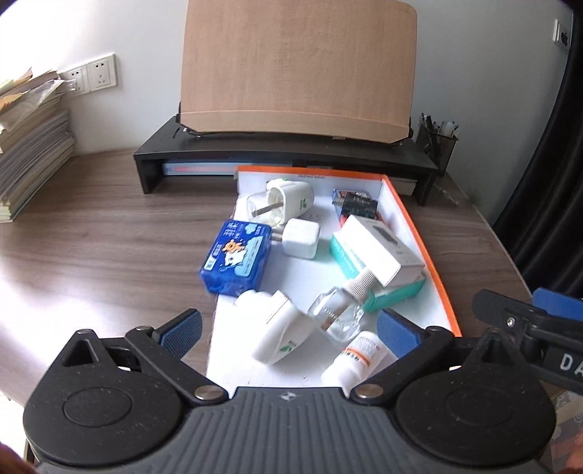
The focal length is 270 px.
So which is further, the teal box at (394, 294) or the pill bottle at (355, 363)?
teal box
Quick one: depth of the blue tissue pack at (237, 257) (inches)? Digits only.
10.8
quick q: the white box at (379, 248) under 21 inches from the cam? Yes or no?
Yes.
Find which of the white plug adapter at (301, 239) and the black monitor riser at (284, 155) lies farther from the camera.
black monitor riser
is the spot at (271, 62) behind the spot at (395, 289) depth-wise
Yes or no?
Yes.
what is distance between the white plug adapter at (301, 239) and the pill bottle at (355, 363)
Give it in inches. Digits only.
6.1
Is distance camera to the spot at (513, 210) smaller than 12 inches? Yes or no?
No.
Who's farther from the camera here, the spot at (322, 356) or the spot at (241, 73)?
spot at (241, 73)
